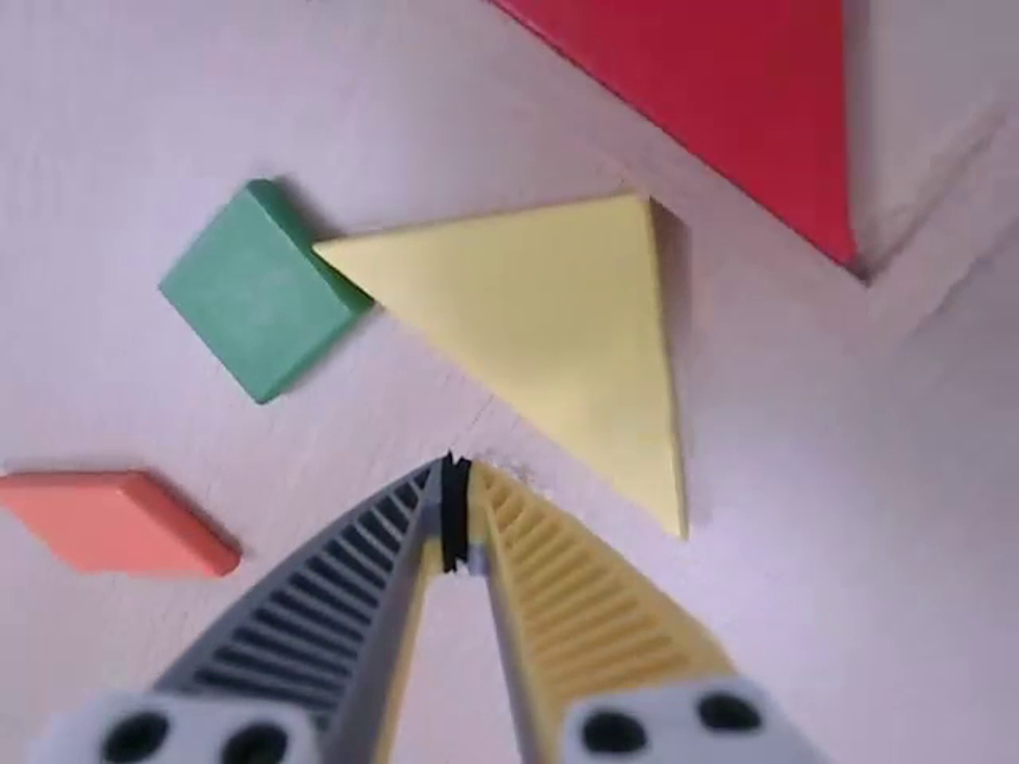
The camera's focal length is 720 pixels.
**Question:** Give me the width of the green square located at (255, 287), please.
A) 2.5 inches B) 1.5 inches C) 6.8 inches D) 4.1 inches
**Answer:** B)

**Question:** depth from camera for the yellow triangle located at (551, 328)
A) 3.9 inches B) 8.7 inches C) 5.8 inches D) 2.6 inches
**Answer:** C)

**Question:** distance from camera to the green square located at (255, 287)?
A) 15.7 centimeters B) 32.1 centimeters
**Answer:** A)

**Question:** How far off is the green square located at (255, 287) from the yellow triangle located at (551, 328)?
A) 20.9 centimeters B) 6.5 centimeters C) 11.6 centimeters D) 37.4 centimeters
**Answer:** B)

